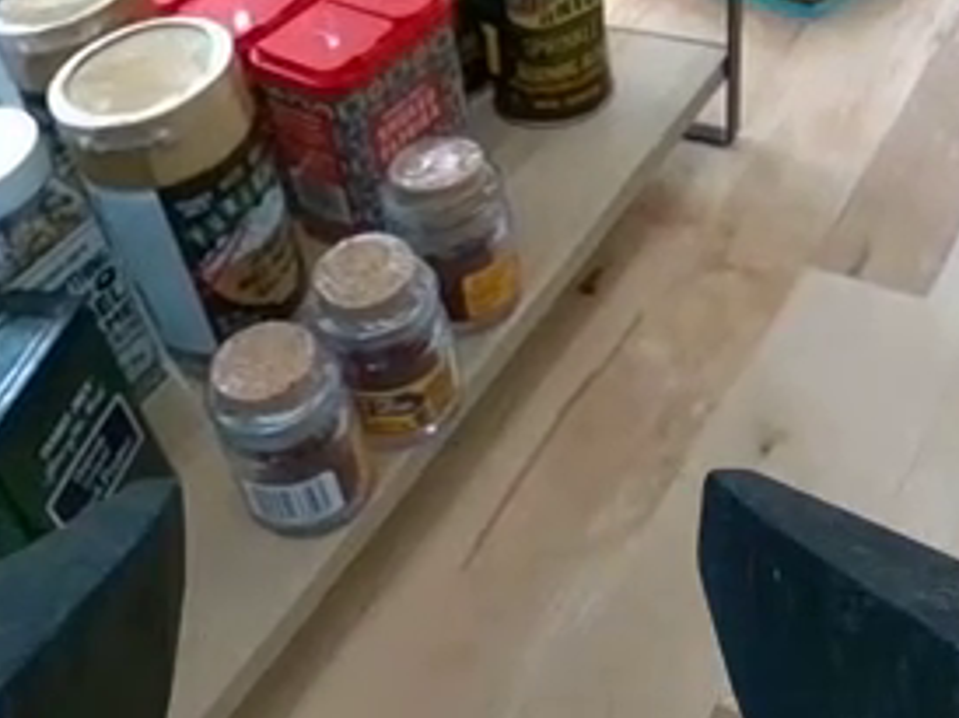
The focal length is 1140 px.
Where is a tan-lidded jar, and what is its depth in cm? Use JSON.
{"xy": [152, 106], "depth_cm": 32.1}
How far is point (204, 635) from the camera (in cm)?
32.5
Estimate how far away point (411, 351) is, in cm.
33.2
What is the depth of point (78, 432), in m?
0.318
